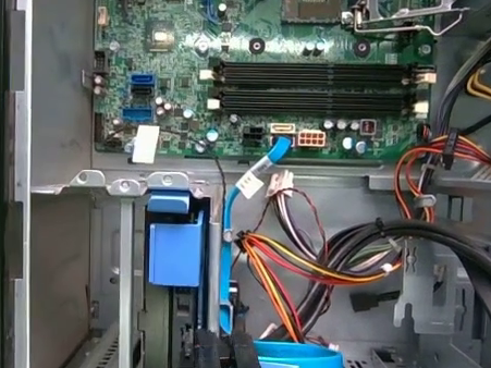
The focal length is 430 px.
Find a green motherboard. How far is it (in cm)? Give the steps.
Location: (226, 47)
Endpoints: (96, 32), (432, 41)
Apparent size = √((432 − 96)² + (41 − 32)²) = 336 px
Actual size ≈ 24.1 cm
Distance from the camera = focal length × actual size ÷ apparent size = 430 × 24.1 ÷ 336 = 30.8 cm
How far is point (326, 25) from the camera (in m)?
0.307
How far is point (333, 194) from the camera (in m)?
0.321
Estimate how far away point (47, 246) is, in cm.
25.1
